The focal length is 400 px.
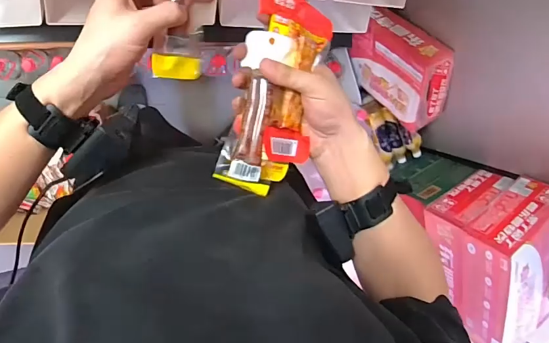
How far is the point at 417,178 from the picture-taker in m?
1.269

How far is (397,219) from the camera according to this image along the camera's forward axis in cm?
43.5

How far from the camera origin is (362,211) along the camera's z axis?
1.407 feet

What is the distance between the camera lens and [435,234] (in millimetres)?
1094

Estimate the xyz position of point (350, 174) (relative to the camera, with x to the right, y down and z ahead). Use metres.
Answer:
(0.083, 0.005, 0.432)

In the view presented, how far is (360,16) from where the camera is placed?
1034 mm

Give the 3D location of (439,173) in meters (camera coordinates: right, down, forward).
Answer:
(0.541, 0.027, 1.234)

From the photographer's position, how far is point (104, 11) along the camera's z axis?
0.984 ft

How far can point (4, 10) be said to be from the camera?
29.79 inches

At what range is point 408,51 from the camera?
1068mm

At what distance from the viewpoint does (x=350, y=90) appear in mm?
1334
